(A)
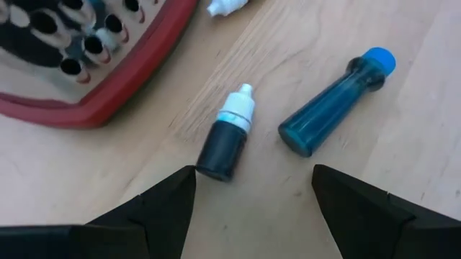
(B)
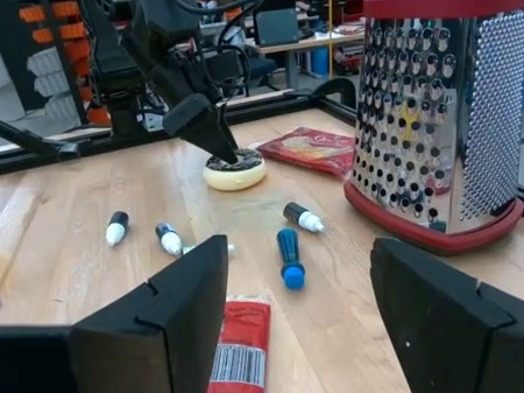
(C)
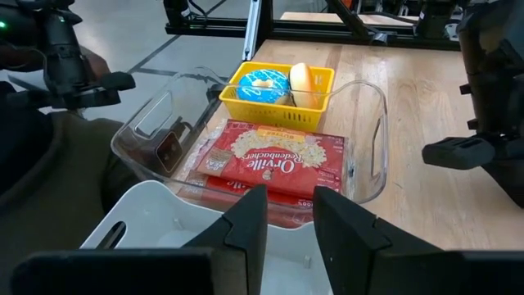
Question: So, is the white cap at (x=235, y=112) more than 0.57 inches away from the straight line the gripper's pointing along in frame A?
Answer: yep

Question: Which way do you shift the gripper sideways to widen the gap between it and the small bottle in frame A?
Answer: right

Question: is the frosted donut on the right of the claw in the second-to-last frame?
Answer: nope

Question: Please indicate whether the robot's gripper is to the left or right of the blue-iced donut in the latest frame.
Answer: right

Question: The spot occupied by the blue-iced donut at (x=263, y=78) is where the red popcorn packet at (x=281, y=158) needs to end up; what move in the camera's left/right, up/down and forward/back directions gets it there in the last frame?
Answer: left by 0.8 inches, up by 4.6 inches, forward by 3.8 inches

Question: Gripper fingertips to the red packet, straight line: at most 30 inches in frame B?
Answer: yep

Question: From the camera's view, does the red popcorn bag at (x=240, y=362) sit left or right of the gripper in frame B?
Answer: left

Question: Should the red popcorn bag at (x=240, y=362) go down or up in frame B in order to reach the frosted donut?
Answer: up

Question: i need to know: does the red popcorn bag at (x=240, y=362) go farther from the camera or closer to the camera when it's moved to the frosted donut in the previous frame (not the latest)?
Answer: farther

